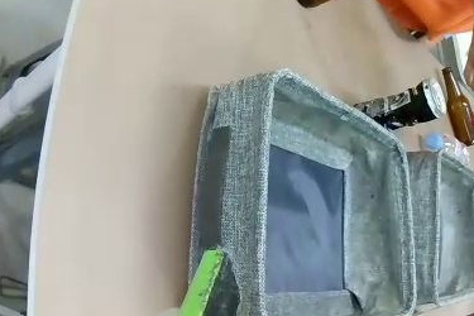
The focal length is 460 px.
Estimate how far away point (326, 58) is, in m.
0.65
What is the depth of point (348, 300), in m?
0.53
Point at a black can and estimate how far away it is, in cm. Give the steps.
Location: (422, 104)
Edge pixels: (397, 95), (408, 125)
Size in the image = √((408 − 397)² + (125 − 95)²) = 32 px
Real size ≈ 4.4 cm
Distance from the camera = focal length × real size / size in the image = 460 × 4.4 / 32 = 63.3 cm
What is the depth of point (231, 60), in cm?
48.8
